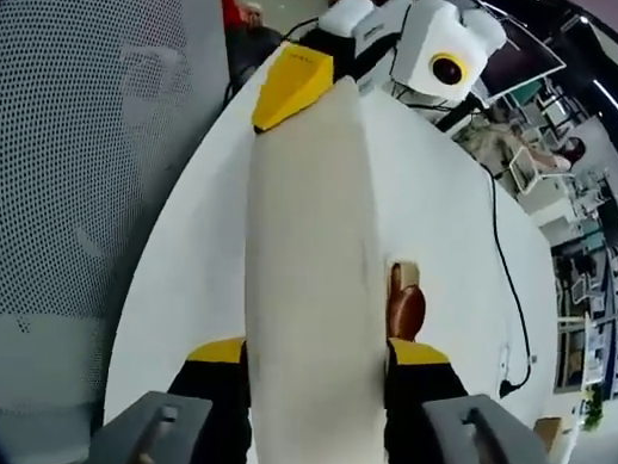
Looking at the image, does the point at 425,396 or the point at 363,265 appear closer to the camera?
the point at 425,396

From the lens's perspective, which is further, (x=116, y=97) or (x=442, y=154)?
(x=442, y=154)

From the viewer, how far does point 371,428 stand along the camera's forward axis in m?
0.076

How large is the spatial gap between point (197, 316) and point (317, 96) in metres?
0.190

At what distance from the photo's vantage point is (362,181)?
108mm

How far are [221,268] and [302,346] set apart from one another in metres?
0.150

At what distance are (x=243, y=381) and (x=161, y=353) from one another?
5.57 inches

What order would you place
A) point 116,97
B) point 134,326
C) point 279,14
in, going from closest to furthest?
1. point 116,97
2. point 134,326
3. point 279,14

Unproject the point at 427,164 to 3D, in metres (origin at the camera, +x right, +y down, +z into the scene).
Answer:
(0.214, -0.123, 0.409)

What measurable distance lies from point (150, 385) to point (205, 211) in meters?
0.171

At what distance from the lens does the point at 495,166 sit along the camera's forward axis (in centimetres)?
197.7

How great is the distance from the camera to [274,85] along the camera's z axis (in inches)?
4.30

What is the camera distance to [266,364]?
0.287ft

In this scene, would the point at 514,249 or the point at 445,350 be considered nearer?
the point at 445,350

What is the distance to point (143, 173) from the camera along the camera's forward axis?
197 millimetres

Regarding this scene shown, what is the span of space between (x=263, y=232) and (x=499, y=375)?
1.689ft

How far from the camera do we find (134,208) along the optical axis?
0.197 metres

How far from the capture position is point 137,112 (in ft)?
0.512

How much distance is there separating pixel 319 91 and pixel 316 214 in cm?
6.5

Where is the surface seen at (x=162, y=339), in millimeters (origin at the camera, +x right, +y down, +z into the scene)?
(-123, 91, 173)

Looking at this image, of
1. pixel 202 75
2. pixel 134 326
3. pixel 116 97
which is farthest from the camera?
pixel 202 75

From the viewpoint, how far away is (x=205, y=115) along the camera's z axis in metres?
0.260

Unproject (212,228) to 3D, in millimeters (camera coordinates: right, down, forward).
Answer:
(-90, -3, 225)
